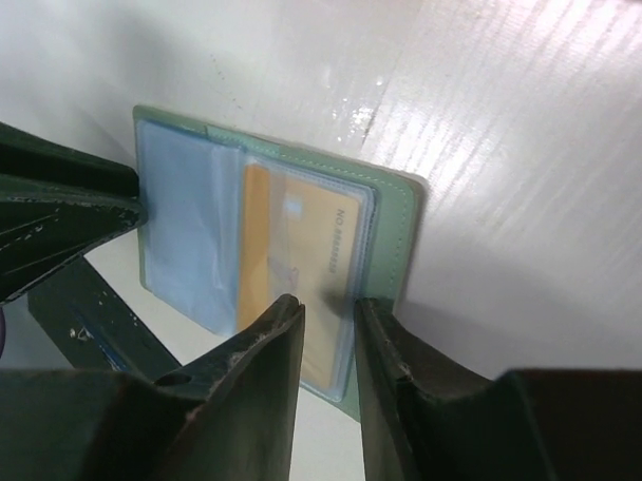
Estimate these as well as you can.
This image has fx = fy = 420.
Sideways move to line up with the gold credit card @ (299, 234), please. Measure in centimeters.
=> left by 1.2
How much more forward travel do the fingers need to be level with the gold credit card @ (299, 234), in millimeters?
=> 28
